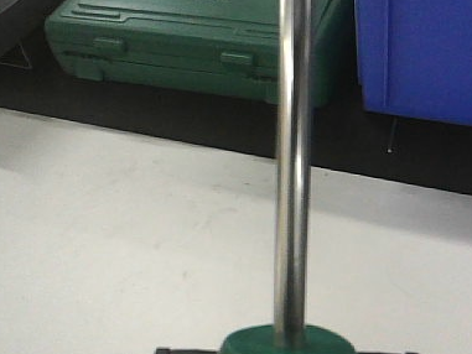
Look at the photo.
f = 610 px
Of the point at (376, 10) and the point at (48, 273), the point at (376, 10) is higher.
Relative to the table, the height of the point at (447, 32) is 14.9 centimetres.
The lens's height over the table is 45.9 centimetres.
